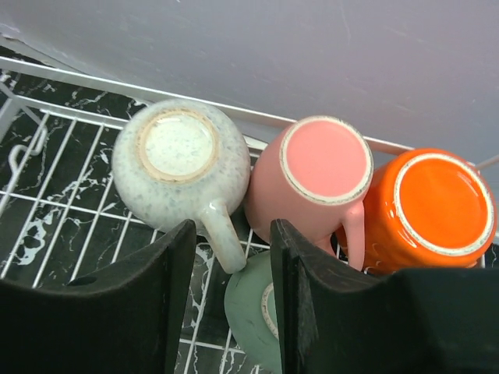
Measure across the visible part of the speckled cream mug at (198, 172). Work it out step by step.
True span ≈ 8.6 cm
Edge pixels: (163, 231), (230, 120)
Span in the image = √((230 - 163)² + (231 - 120)²) = 130 px
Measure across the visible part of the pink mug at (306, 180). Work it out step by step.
True span ≈ 7.4 cm
Edge pixels: (255, 165), (363, 198)
Span in the image = √((363 - 255)² + (198 - 165)²) = 113 px
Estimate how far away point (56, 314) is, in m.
0.04
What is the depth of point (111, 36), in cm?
30.4
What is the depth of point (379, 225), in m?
0.20
